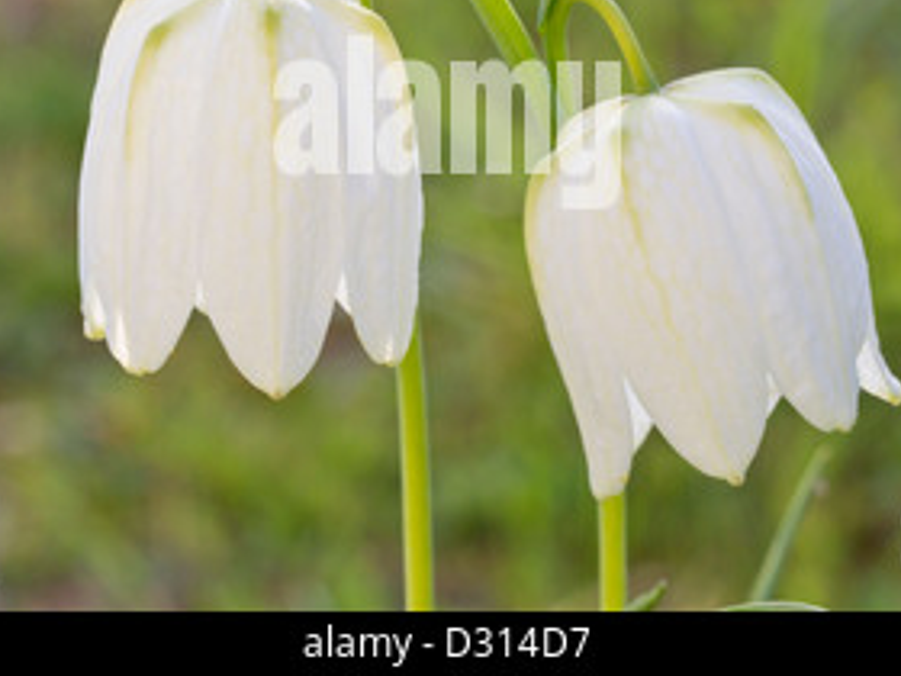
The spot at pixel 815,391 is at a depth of 12.2 inches.
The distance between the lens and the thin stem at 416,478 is 13.2 inches.
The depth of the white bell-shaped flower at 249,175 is 12.0 inches.
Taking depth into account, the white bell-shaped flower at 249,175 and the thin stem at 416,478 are 1.8 inches apart.
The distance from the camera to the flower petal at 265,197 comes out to 12.0 inches.
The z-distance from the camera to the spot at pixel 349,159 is 12.0 inches.
